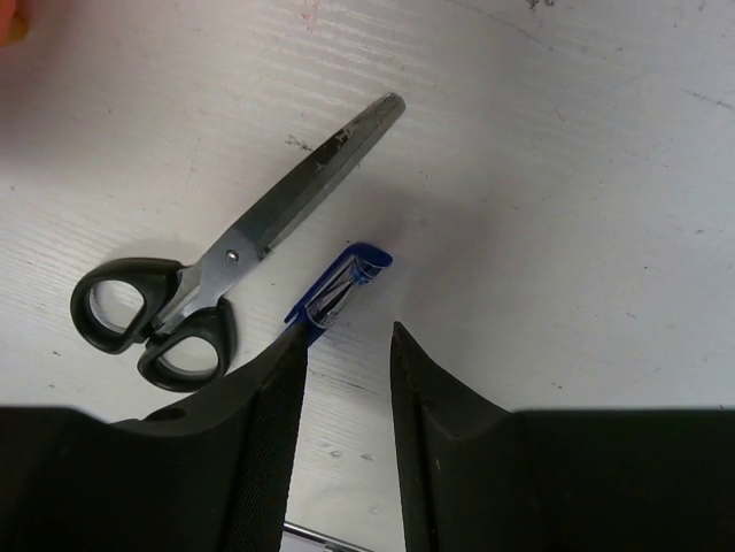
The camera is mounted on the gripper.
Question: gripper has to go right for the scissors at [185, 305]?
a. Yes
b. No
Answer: b. No

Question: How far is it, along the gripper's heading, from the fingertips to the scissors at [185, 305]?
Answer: 1.5 cm

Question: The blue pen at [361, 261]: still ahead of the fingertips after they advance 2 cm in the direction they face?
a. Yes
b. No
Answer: b. No

